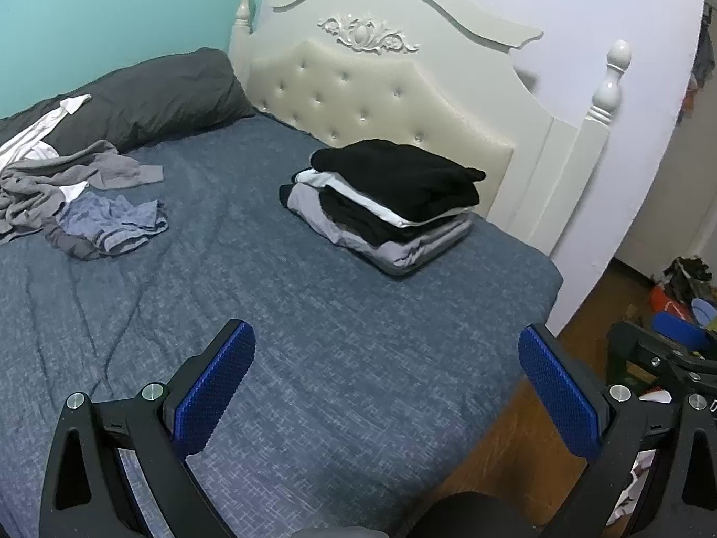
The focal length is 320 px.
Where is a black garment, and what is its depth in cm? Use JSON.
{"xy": [415, 182], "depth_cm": 52.6}
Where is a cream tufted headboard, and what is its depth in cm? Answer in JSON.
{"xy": [368, 50], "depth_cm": 86.2}
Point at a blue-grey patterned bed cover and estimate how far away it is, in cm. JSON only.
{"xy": [377, 379], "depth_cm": 41.3}
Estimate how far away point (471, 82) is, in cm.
74.3
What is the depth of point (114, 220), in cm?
50.4
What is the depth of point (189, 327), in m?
0.415
